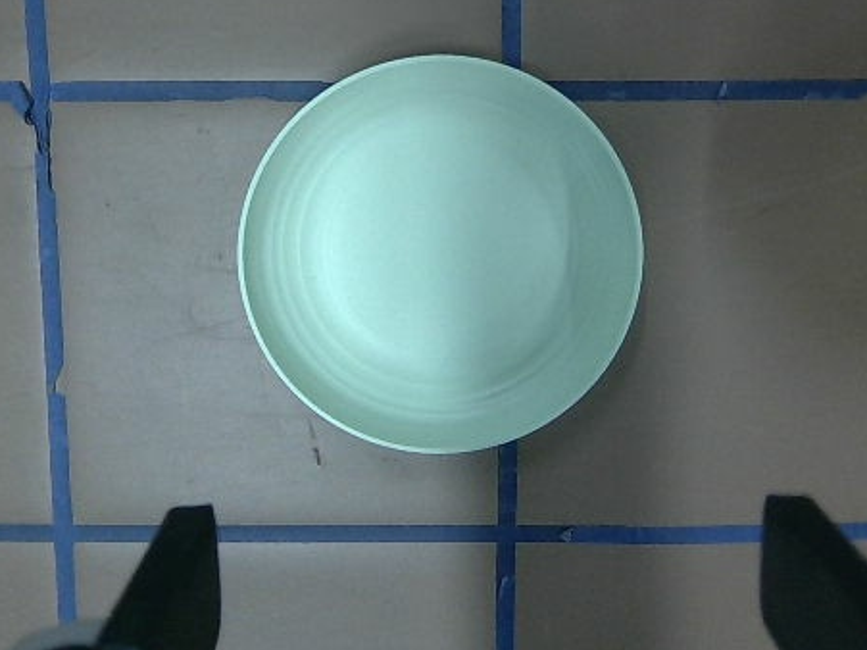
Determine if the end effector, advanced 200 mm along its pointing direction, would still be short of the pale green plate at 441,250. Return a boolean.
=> True
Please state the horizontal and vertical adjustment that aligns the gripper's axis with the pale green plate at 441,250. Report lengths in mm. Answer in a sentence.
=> The lateral and vertical move bringing the gripper in line with the pale green plate at 441,250 is 1 mm left and 1 mm up.
